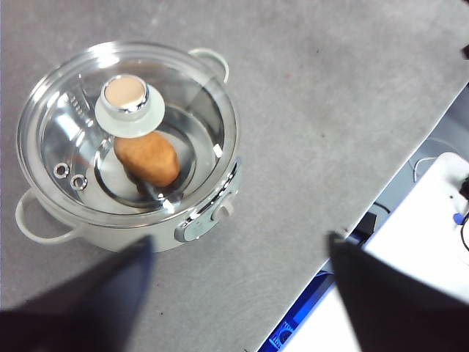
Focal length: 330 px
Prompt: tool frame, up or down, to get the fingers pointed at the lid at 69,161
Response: down

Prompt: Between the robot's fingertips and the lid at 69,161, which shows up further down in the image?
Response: the robot's fingertips

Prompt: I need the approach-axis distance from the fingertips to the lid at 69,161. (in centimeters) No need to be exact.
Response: 27

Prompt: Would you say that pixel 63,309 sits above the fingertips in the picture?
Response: no

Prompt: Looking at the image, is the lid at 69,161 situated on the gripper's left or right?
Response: left

